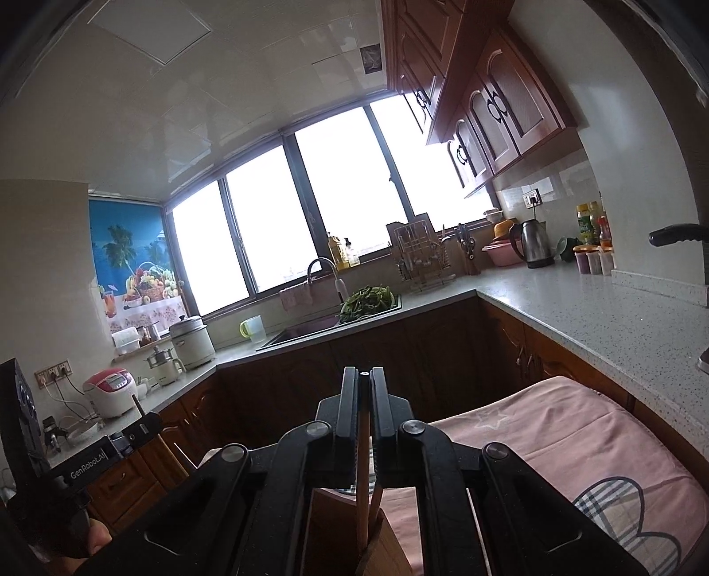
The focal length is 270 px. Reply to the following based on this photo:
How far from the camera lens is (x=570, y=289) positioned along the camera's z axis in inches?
25.96

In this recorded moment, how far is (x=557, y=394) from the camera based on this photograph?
13.95 inches

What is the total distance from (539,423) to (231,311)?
6.806ft

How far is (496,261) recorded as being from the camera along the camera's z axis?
4.736 ft

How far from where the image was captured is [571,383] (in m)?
0.364

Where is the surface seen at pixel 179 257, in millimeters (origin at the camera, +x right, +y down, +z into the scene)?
(-1677, -436, 2110)

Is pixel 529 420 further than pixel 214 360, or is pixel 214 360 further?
pixel 214 360

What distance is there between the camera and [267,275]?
2084 millimetres

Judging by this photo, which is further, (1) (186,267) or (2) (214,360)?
(1) (186,267)

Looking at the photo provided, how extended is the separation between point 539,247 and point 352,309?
102.1 cm

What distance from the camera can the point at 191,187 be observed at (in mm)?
1973

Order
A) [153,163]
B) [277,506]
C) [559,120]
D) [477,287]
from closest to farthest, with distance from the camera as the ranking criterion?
[277,506]
[559,120]
[477,287]
[153,163]

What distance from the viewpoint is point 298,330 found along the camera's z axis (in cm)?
173.4

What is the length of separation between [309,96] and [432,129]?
0.898 meters

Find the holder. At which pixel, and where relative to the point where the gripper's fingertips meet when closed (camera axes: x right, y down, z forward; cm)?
(337,531), offset (-1.9, 14.5, 3.2)

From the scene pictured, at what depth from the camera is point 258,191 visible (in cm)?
197.7

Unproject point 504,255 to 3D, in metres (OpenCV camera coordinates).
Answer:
(0.809, -0.270, 1.361)

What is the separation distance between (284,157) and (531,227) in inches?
71.85

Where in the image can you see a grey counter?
(598, 319)
